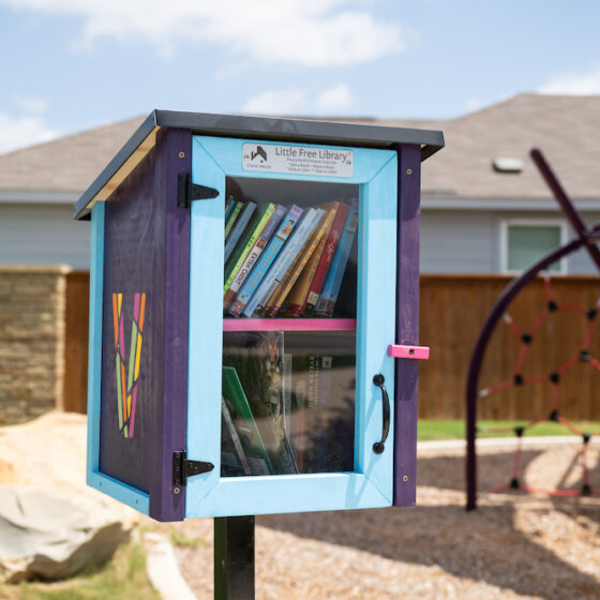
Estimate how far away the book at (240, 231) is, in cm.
223.9
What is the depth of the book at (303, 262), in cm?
226.7
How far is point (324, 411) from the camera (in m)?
2.27
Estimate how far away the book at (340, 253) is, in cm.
228.6
